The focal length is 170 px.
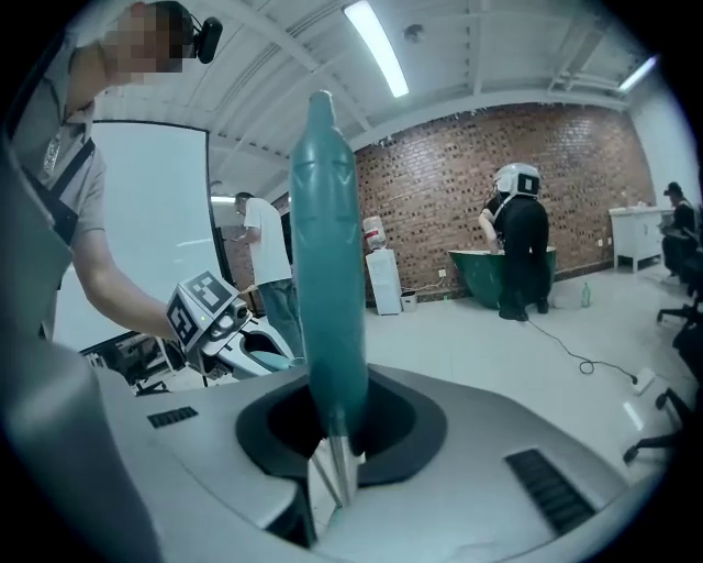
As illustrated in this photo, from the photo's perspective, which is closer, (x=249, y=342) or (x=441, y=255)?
(x=249, y=342)

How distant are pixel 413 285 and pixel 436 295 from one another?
34.1 centimetres

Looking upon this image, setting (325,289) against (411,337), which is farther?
(411,337)

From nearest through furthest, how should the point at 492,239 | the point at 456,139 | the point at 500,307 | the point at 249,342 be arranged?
the point at 249,342 → the point at 492,239 → the point at 500,307 → the point at 456,139

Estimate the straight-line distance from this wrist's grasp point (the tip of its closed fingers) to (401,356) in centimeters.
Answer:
130.3

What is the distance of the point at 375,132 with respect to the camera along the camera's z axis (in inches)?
74.75

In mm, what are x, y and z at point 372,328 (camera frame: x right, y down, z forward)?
(296, 563, 1835)

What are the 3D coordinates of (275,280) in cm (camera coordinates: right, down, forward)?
(-58.4, 1.7, 129.0)

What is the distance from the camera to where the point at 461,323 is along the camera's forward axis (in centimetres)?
136.9

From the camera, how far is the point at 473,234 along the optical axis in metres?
1.70

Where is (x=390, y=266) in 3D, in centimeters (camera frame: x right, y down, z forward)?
(52.7, -14.8, 196.3)

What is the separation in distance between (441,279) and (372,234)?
107.6 centimetres

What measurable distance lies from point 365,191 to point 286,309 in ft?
6.23

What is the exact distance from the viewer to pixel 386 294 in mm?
2041

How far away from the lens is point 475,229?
1684 millimetres

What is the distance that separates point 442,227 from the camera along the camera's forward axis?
73.47 inches

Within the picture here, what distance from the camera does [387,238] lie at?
87.68 inches

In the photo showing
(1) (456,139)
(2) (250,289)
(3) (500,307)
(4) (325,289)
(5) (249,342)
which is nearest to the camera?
(4) (325,289)

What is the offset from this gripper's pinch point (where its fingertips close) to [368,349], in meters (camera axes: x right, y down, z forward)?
(0.204, 0.588, 1.333)

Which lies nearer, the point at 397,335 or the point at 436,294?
the point at 397,335

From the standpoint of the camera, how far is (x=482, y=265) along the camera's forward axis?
1.29 meters

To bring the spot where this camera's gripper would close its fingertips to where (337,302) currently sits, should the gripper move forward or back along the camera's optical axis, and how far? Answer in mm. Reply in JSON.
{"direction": "back", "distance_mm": 29}

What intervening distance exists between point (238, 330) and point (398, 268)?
223.8 centimetres

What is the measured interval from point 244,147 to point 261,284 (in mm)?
2021

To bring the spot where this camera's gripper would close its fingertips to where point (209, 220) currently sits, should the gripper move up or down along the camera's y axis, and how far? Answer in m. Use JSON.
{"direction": "up", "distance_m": 0.299}

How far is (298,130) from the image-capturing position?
184.3cm

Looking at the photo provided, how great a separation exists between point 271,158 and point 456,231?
2.85 meters
